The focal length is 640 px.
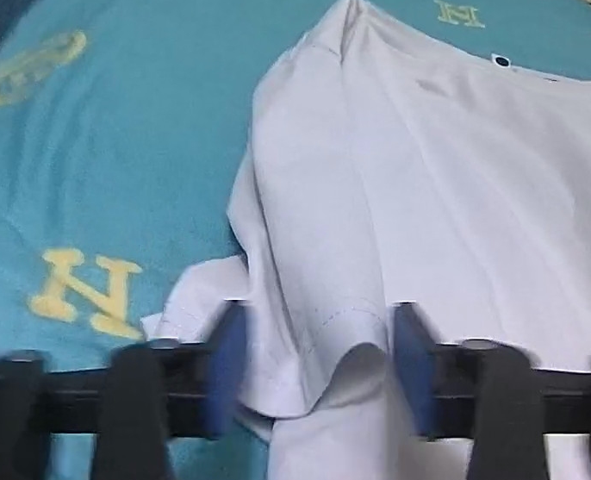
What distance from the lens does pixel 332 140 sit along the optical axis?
0.795ft

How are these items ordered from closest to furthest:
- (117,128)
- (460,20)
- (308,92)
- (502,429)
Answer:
(502,429), (308,92), (117,128), (460,20)

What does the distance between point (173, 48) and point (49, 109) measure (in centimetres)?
10.1

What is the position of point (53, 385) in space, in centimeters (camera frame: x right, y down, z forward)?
(-3.7, 2.3, 9.2)

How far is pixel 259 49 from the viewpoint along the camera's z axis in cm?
40.3

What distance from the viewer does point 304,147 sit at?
0.778 ft

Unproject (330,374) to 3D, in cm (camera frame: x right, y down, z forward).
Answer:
(0.9, 3.6, 17.2)

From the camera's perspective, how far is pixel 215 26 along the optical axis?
418 millimetres

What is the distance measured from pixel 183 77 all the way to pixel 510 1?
1.231 feet

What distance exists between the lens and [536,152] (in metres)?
0.28

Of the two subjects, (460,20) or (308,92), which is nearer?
(308,92)

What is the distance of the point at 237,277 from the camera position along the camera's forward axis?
8.62 inches

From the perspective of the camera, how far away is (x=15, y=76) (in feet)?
1.16

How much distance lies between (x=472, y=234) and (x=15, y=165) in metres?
0.20

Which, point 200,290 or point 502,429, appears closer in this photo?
point 502,429

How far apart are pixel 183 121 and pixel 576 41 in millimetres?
397

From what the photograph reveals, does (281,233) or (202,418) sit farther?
(281,233)

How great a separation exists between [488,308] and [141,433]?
0.15 m

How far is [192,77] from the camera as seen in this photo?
36.2 cm

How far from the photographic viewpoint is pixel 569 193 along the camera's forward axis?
25.9 cm

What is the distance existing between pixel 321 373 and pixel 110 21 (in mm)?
319

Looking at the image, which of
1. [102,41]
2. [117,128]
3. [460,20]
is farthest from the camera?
[460,20]

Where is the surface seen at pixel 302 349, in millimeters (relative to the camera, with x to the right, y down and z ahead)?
(2, 32, 184)
